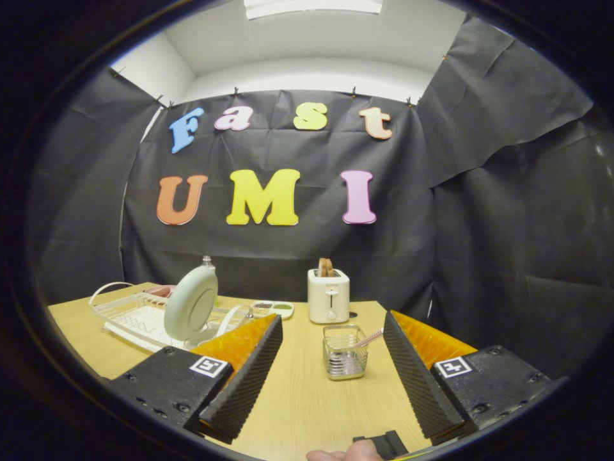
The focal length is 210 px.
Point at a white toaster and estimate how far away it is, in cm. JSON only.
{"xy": [328, 295], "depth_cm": 57.1}
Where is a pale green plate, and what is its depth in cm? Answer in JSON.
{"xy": [191, 303], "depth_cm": 29.3}
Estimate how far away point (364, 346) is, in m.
0.29
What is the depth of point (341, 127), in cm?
98.1
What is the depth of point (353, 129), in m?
0.99
